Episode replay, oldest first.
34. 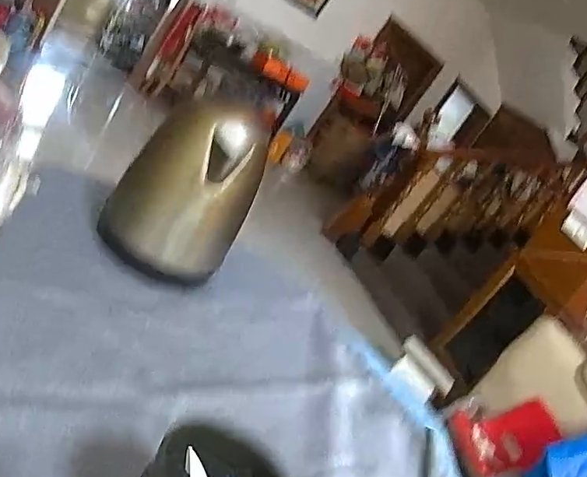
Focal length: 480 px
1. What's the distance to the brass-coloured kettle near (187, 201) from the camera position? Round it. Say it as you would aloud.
forty-seven centimetres
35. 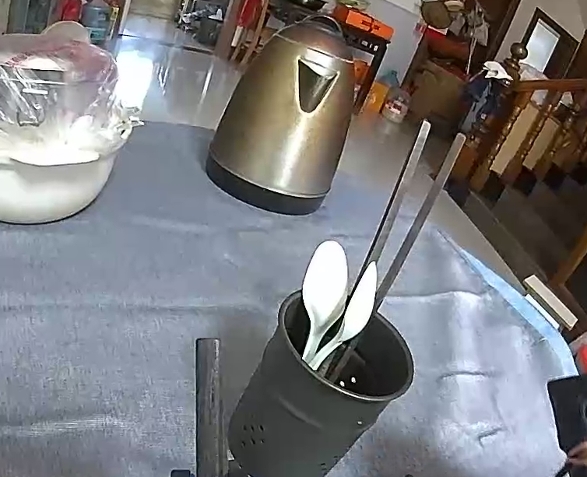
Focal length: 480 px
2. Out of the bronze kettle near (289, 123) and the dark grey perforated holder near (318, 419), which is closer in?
the dark grey perforated holder
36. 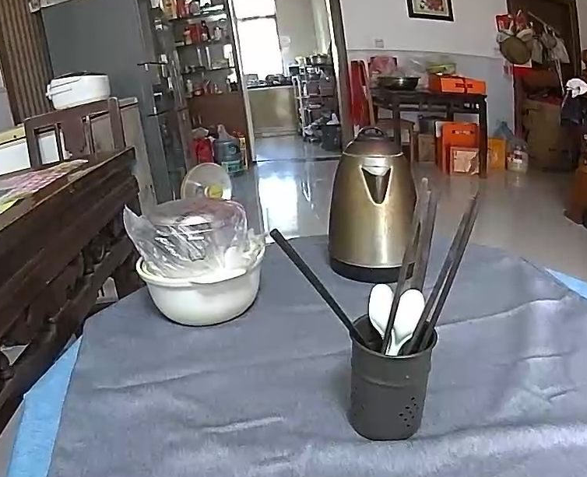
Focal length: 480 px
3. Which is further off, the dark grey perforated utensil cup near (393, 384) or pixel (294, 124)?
pixel (294, 124)
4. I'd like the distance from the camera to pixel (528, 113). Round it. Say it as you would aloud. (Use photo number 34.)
five hundred twenty-eight centimetres
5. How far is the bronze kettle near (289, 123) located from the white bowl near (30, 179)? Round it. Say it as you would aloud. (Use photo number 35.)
twenty-eight centimetres
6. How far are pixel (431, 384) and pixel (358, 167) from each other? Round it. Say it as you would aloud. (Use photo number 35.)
two hundred fifty-one centimetres
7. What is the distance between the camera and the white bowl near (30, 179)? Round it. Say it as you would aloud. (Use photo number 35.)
thirty-five centimetres
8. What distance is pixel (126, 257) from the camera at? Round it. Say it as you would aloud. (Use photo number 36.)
ninety-seven centimetres
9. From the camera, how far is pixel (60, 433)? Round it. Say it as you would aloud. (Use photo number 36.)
forty-three centimetres
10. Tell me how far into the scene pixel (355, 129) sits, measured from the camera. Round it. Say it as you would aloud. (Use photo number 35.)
three hundred sixty-six centimetres
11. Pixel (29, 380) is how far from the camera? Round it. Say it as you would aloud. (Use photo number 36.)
fifty-two centimetres
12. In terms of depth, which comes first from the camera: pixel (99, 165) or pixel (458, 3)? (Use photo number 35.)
pixel (99, 165)
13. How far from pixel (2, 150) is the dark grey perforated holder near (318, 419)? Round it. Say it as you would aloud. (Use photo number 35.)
thirty-one centimetres
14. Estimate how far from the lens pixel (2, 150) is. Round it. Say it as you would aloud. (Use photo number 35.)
thirty-two centimetres
